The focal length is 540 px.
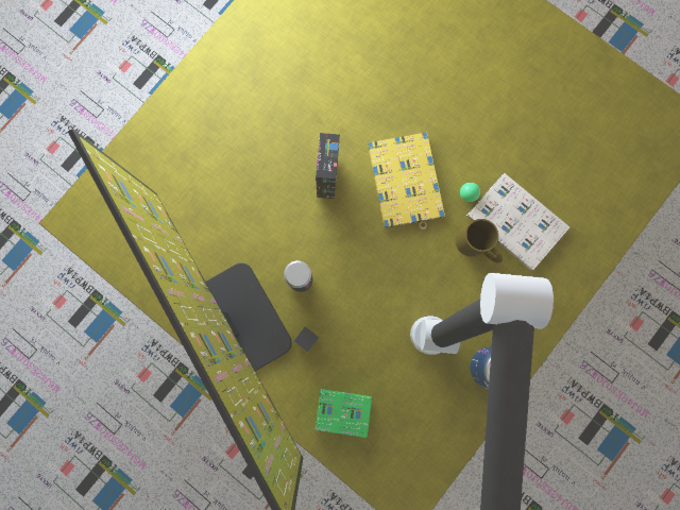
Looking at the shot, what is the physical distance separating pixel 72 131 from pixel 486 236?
0.832 metres

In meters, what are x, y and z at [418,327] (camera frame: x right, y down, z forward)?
(0.161, 0.151, 1.128)

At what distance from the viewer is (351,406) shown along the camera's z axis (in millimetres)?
1106

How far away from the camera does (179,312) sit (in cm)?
69.8

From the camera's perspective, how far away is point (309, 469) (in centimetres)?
176.6

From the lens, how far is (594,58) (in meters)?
1.250

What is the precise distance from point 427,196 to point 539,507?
119.7cm

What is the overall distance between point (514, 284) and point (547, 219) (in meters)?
0.616

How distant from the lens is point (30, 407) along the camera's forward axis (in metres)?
1.763

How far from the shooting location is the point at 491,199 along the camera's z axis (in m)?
1.187

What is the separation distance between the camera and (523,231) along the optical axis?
3.872 ft

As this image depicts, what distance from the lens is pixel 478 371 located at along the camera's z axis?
1.087m

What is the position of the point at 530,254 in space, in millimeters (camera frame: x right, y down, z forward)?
(406, -1, 1174)

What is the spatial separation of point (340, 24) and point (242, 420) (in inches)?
36.58

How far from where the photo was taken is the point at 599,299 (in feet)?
6.112

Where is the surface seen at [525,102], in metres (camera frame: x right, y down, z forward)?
(0.414, -0.341, 1.233)

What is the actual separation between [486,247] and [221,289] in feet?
1.880

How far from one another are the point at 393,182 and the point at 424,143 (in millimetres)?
110
